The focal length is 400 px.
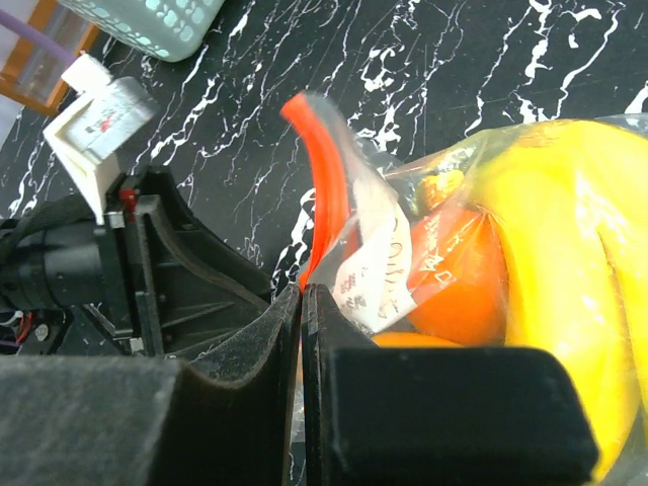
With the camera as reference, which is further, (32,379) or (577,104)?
(577,104)

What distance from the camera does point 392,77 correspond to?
0.325 m

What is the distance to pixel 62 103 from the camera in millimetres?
548

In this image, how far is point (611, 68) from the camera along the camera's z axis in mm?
252

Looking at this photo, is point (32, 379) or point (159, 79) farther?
point (159, 79)

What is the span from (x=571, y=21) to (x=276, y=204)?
0.831 feet

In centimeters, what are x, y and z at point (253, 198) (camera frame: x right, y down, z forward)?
(-6.4, -4.3, 36.1)

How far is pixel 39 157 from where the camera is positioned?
55.6 cm

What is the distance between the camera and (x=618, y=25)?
25.6 centimetres

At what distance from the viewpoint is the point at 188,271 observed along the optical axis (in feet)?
0.780

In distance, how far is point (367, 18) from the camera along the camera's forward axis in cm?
35.0

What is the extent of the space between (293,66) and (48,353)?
1.411 feet

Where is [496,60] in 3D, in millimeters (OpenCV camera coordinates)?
(125, -136, 287)

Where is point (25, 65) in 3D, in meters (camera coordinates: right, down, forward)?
(-0.472, -0.287, 0.623)

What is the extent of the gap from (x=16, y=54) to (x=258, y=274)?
0.615 metres

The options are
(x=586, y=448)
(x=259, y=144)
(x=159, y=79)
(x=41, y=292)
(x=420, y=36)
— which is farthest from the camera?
(x=159, y=79)

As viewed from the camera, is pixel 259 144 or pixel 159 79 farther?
pixel 159 79

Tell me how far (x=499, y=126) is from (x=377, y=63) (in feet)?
0.394

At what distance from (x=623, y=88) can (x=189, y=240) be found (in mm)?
302

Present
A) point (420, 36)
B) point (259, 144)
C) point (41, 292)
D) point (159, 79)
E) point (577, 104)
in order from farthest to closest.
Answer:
point (159, 79) > point (259, 144) > point (420, 36) > point (577, 104) > point (41, 292)

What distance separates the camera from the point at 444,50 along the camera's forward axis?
0.308m

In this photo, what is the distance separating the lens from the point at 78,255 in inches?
8.98
